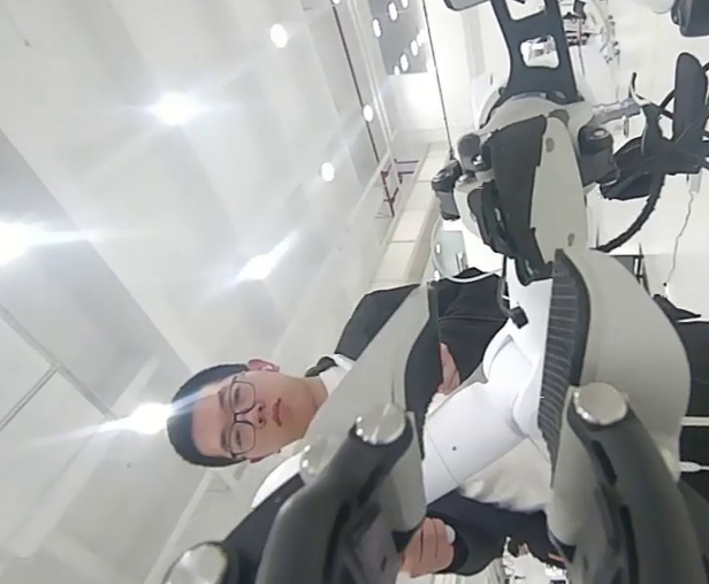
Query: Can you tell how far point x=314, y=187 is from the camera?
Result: 5.949 m
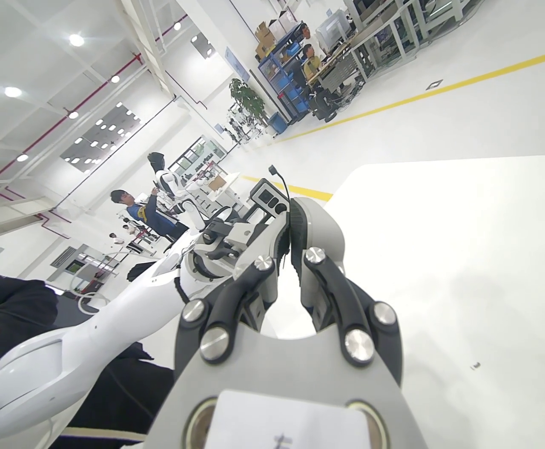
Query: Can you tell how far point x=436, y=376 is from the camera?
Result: 0.256 m
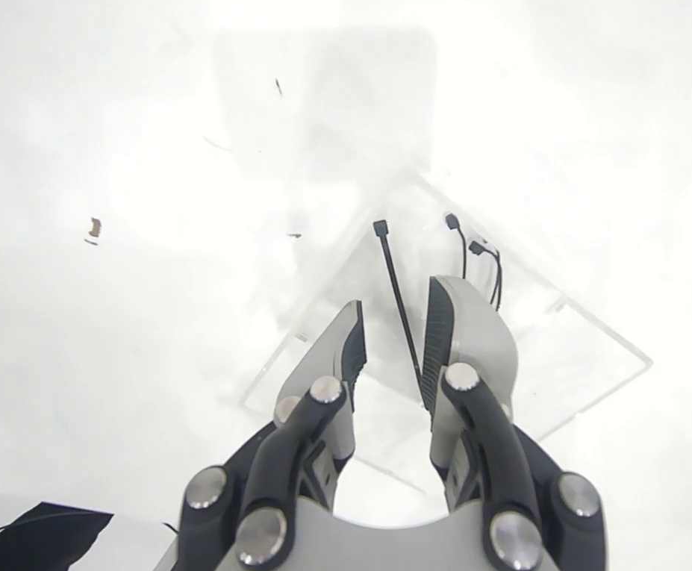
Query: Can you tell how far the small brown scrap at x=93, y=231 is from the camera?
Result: 0.145 m
